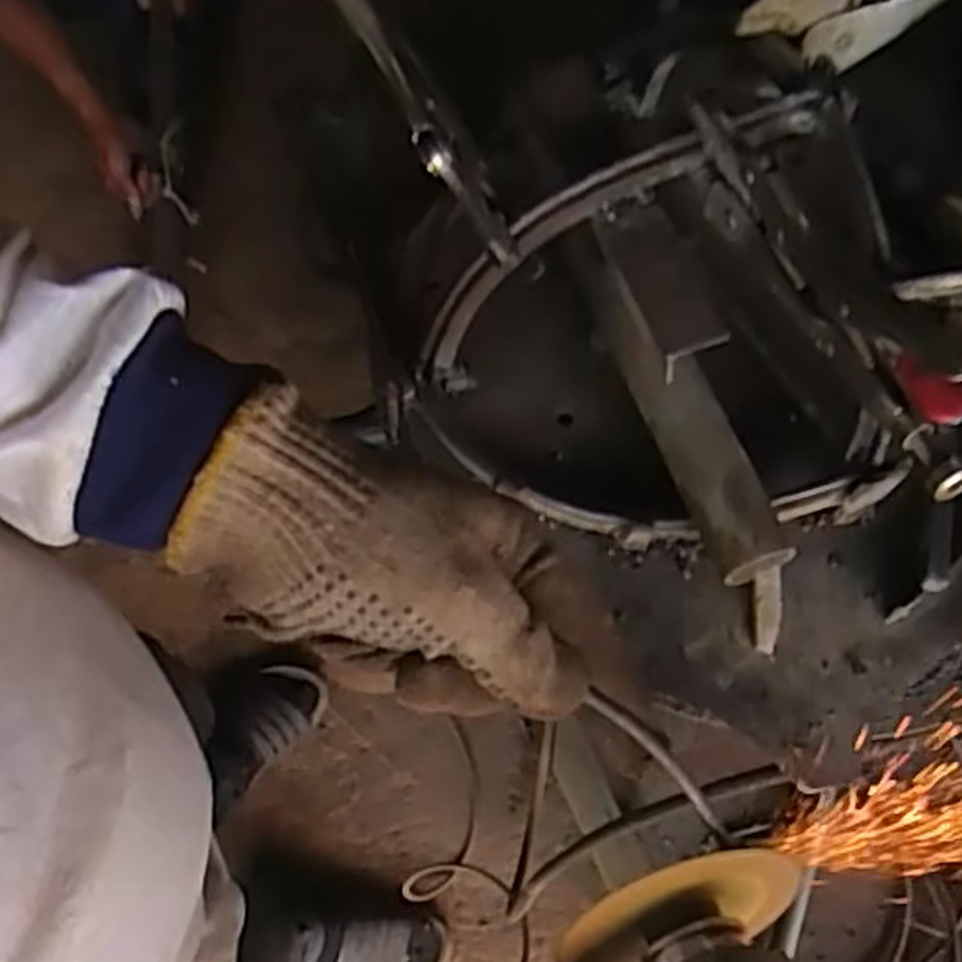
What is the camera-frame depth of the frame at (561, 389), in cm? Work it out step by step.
Opposite edges: (425, 230), (818, 129)
True size across the view ≈ 17.3 cm
Size in the image = √((818 - 425)² + (230 - 129)²) = 406 px
Focal length ≈ 980 px
Depth = focal length × true size / size in the image = 980 × 17.3 / 406 = 41.8 cm
